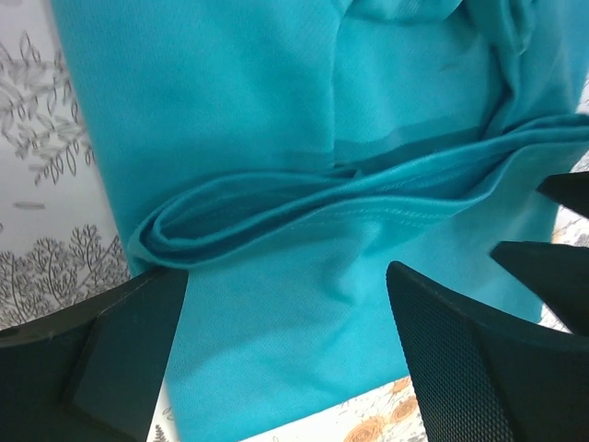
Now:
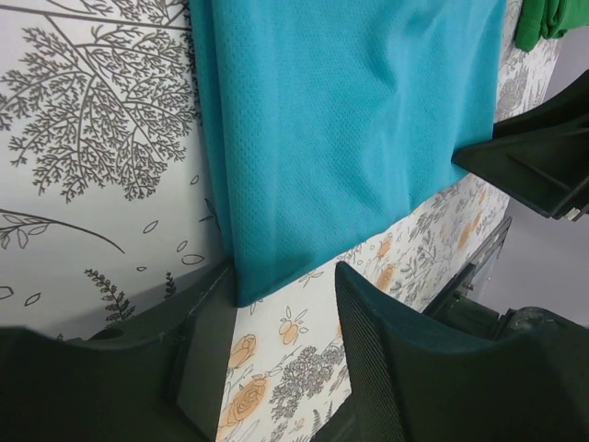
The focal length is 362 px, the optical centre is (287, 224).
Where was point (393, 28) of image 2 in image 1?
[357, 262]
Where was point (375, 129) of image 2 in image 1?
[342, 332]
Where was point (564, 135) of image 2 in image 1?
out of view
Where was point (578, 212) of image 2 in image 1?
out of view
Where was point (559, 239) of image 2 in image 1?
out of view
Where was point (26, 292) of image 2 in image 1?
out of view
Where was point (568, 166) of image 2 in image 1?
out of view
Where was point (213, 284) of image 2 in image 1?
on the gripper
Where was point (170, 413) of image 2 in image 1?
on the gripper
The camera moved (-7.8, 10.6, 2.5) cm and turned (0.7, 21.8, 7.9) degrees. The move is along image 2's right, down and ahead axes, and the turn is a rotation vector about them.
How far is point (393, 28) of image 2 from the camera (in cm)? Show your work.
Match in image 1: (357, 262)
Lens distortion: small
Without the rotation = (357, 262) rotated by (-0.7, -21.8, -7.9) degrees = (223, 266)
Parallax in y = 266 − 28 = 238 px
Pixels from centre = 266 − 224 = 42 px
Depth = (focal length × move down − pixels from centre × move ahead) / parallax = (362 × 10.6 − 42 × 2.5) / 238 = (3837.2 − 105) / 238 = 3732.2 / 238 = 15.7 cm
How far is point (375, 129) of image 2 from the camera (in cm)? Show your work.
Match in image 1: (342, 332)
Lens distortion: small
Without the rotation = (342, 332) rotated by (-0.7, -21.8, -7.9) degrees = (218, 339)
Parallax in y = 339 − 129 = 210 px
Pixels from centre = 339 − 224 = 115 px
Depth = (focal length × move down − pixels from centre × move ahead) / parallax = (362 × 10.6 − 115 × 2.5) / 210 = (3837.2 − 287.5) / 210 = 3549.7 / 210 = 16.9 cm
